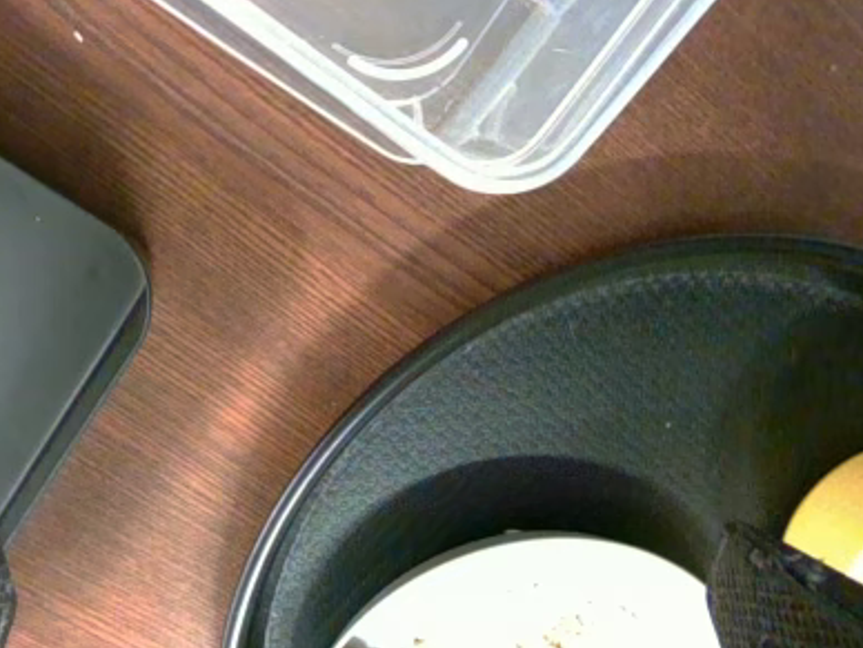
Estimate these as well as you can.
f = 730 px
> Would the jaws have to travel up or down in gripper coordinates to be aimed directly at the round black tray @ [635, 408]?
Go down.
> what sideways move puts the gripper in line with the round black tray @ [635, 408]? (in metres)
About 0.102 m to the right.
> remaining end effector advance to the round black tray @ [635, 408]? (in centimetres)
Estimated 15.8 cm.
